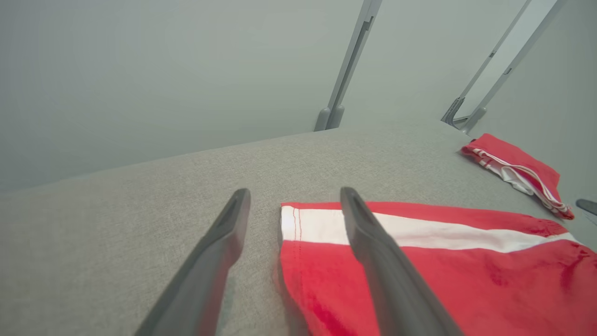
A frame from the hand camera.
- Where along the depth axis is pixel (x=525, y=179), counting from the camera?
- Around 376 millimeters
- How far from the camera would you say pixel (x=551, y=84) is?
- Around 893 millimeters
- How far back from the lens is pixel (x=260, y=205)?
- Around 224 millimeters
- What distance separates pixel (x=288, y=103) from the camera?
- Around 622 millimeters
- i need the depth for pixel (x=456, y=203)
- Around 293 millimeters
